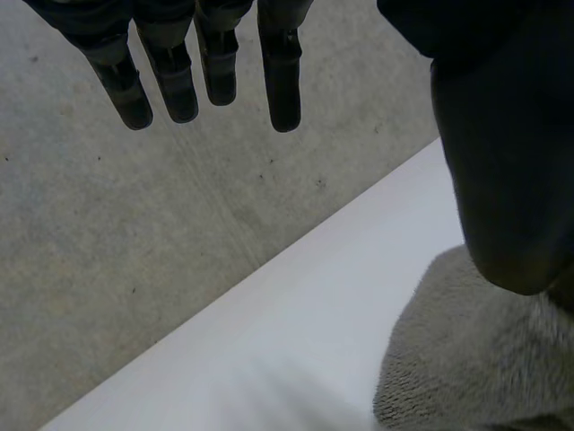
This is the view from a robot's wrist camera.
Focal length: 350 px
Check the photo: how much farther is point [368, 106] than point [103, 344]? Answer in a sentence.
Along the optical axis, point [368, 106] is offset behind point [103, 344] by 23.2 cm.
Need depth of point [120, 396] from the camera. Answer in a sentence.
Seen from the camera, point [120, 396] lies at a depth of 51.1 cm.
Let me know the depth of point [360, 105]. Answer in a sentence.
In camera coordinates, point [360, 105] has a depth of 80.3 cm.
How far off is point [369, 241] from whoever took this picture? Answer in a sentence.
The range from the camera to point [369, 241] is 57.6 cm.
I want to know how far point [120, 396] is from point [368, 106]. Answer in a sentence.
The actual distance between point [120, 396] and point [368, 106] is close to 73.9 cm.
depth from camera for point [359, 196]
Answer in a sentence.
By my estimate, point [359, 196] is 79.7 cm from the camera.
